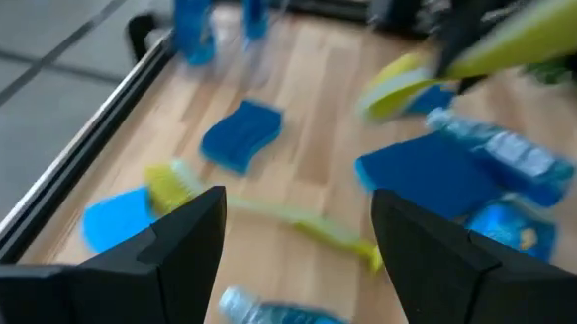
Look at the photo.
right or left: where does the soap bottle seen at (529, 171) have to go to get to the blue sponge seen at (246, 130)?
1: right 2: left
2
Does a forward move of 17 centimeters take the gripper's fingertips past the blue sponge?
1: Yes 2: No
2
